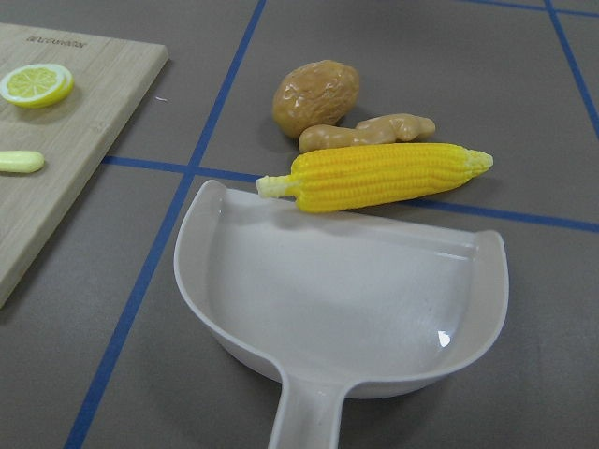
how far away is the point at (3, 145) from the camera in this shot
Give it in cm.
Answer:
Its depth is about 35.4cm.
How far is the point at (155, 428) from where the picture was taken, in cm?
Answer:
Approximately 24.5cm.
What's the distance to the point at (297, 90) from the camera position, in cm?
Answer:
It's about 36.8cm away.
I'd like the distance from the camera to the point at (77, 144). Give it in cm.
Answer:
36.1cm from the camera.
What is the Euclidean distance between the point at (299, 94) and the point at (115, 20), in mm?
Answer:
approx 274mm
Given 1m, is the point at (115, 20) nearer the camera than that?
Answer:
Yes
